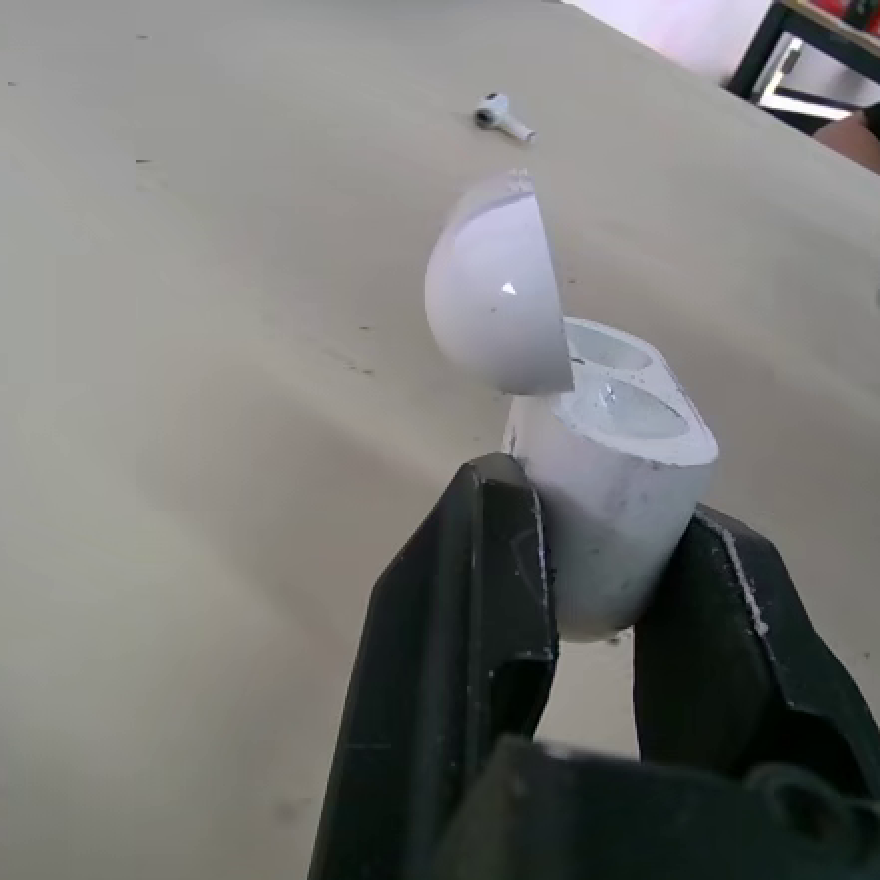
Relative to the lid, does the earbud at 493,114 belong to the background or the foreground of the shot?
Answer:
the background
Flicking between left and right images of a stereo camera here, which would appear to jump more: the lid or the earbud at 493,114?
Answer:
the lid
